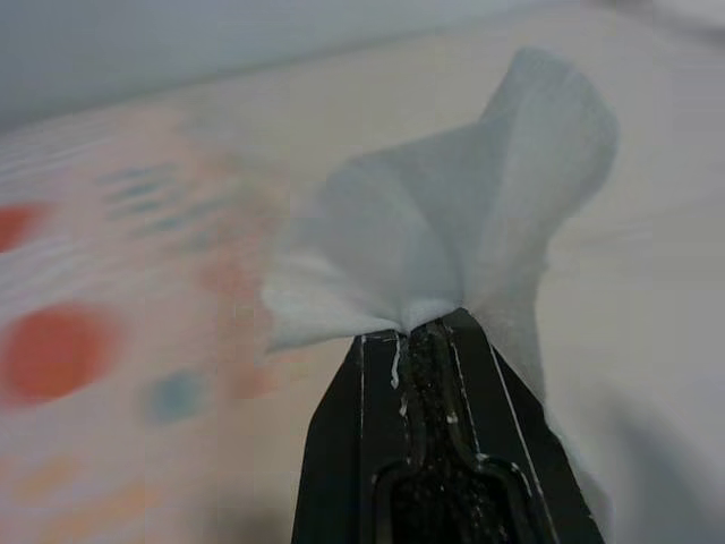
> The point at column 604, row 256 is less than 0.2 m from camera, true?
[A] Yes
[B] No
[B] No
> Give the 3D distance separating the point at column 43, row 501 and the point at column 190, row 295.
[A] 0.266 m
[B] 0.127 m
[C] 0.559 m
[B] 0.127 m
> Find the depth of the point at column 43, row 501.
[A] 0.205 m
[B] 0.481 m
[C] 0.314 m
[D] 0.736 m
[A] 0.205 m
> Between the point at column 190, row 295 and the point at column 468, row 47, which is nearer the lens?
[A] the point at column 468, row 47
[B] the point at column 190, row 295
[B] the point at column 190, row 295
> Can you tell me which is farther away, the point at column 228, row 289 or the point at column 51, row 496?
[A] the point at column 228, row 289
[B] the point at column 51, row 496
[A] the point at column 228, row 289
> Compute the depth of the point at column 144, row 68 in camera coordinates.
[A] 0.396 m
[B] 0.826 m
[B] 0.826 m
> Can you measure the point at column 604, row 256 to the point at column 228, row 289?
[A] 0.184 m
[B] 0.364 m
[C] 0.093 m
[B] 0.364 m
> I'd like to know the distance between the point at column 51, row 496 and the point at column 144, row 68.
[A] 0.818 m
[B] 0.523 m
[A] 0.818 m
